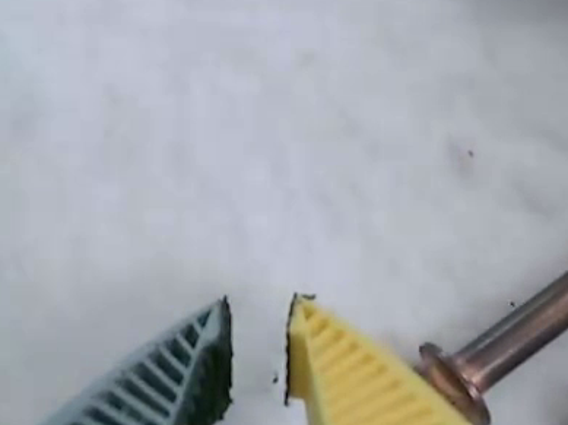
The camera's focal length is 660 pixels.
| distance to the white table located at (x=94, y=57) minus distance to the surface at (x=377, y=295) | 3 cm |
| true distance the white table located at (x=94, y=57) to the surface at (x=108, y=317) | 8 cm |
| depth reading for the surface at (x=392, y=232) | 17 cm |
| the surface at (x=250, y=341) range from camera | 17 cm |
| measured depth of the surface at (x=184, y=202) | 18 cm |
